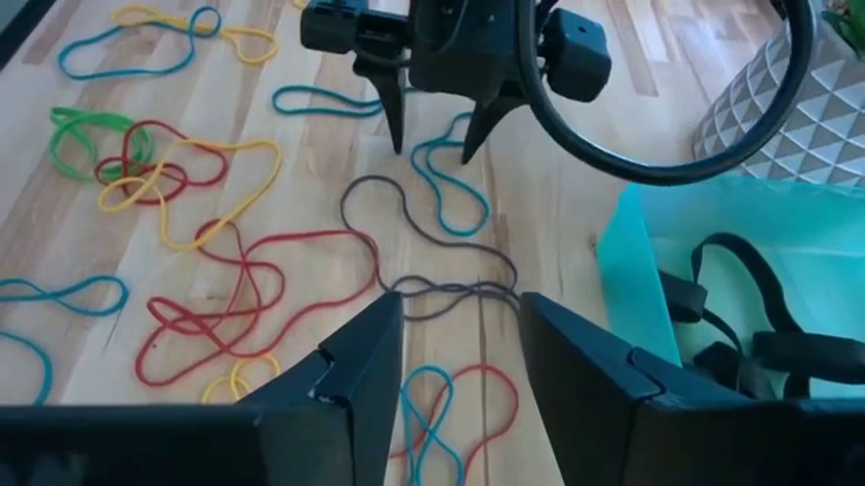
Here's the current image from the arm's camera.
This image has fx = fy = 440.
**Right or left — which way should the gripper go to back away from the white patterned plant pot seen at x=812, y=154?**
left

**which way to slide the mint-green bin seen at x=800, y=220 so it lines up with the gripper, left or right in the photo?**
left

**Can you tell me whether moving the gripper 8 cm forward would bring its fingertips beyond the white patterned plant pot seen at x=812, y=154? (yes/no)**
no

